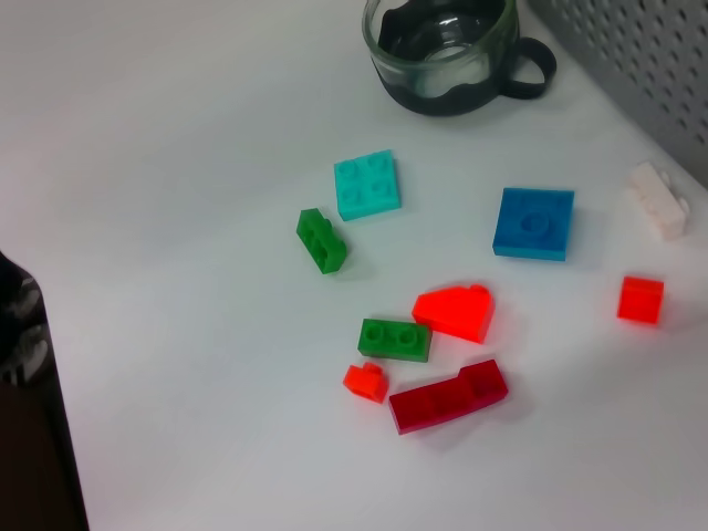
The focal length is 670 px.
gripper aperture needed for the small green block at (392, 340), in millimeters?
It measures about 17mm.
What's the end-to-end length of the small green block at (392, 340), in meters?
Somewhere around 0.032m.
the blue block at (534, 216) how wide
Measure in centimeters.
Probably around 3.2cm.
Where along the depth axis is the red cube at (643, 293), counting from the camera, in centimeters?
Its depth is about 27.8cm.
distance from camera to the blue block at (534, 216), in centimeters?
Its depth is about 30.9cm.
